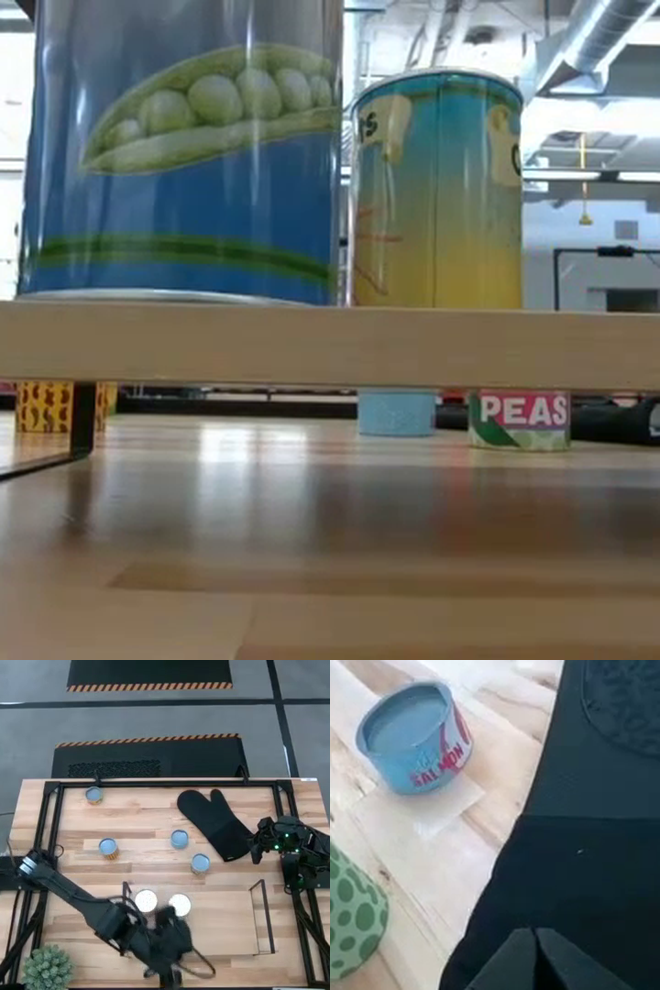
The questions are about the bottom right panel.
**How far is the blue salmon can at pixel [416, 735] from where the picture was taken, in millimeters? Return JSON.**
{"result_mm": 285}

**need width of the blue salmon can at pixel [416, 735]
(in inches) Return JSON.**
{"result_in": 2.4}

